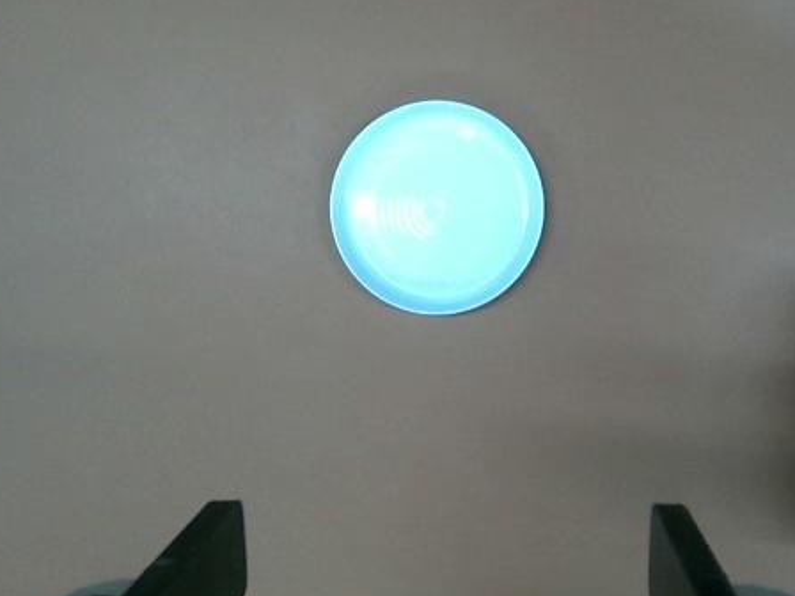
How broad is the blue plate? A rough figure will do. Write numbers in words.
eighteen centimetres
